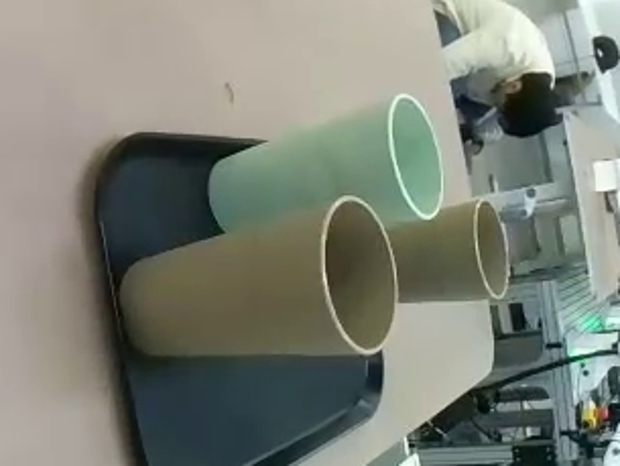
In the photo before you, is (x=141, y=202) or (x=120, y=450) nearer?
(x=120, y=450)

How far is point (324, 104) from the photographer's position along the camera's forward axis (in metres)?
0.740

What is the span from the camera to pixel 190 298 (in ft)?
1.360

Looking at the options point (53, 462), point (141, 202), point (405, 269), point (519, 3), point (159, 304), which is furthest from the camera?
point (519, 3)

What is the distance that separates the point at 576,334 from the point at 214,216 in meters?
2.145

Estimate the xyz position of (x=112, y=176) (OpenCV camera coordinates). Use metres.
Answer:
(-0.127, -0.039, 0.467)

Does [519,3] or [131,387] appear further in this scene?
[519,3]

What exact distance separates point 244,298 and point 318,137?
0.152 m

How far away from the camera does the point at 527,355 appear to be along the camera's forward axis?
236.2cm

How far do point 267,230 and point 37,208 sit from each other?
13.9 centimetres

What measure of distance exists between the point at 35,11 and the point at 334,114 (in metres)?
0.376

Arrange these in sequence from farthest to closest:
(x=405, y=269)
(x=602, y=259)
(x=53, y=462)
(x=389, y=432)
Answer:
(x=602, y=259), (x=389, y=432), (x=405, y=269), (x=53, y=462)

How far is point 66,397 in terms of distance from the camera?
16.00 inches

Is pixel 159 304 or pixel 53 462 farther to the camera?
pixel 159 304

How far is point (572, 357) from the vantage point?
2196 mm

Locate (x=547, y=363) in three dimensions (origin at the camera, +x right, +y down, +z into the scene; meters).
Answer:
(0.778, 0.411, 2.290)

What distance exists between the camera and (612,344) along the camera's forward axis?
2.151 meters

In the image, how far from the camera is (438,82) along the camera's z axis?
3.450 ft

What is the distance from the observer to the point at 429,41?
3.475ft

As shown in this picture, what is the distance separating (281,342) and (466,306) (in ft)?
2.132

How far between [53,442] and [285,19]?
0.468 m

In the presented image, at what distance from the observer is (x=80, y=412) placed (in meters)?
0.413

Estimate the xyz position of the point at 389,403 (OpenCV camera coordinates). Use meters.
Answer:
(0.084, 0.178, 0.754)
